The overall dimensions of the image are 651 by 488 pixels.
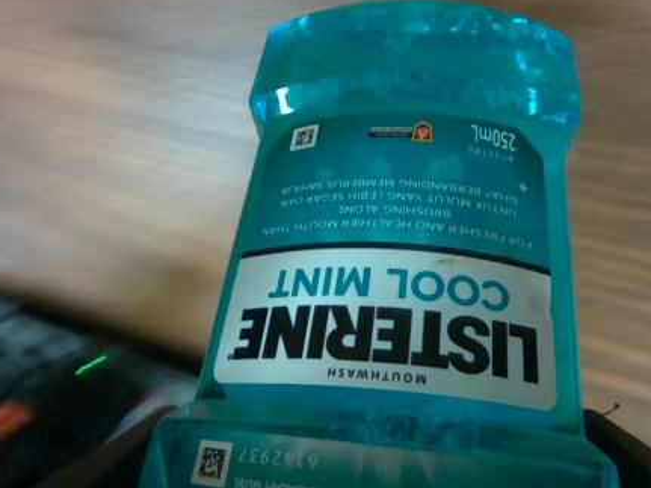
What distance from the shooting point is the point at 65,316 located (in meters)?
0.429

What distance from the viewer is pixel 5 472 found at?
29.7 centimetres

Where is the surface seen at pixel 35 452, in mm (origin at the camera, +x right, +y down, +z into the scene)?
(-171, 124, 309)

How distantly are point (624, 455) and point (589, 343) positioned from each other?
6.43 inches

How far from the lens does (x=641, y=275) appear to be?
0.179 m

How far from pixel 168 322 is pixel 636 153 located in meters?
0.326

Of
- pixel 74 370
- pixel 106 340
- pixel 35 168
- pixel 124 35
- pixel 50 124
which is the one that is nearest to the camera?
pixel 124 35

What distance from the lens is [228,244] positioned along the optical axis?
280 millimetres

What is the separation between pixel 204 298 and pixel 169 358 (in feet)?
0.276

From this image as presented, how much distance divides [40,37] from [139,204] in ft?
0.302

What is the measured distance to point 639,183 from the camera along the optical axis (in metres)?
0.156

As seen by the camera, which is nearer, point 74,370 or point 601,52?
point 601,52

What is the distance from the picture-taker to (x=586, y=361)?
0.221 metres

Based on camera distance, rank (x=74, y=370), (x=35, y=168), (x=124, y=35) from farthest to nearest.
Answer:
(x=74, y=370) > (x=35, y=168) > (x=124, y=35)

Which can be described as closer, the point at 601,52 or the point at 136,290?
the point at 601,52

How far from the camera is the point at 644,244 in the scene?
0.169m

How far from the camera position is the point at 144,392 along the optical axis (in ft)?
1.183

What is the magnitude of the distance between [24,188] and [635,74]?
1.121ft

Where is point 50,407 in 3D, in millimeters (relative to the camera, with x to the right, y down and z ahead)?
(-177, 106, 337)

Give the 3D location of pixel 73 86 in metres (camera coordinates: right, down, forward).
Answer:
(-0.118, -0.074, 0.247)

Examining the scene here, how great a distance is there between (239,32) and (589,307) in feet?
0.592

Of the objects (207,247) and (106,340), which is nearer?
(207,247)

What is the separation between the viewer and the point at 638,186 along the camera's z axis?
0.157 metres
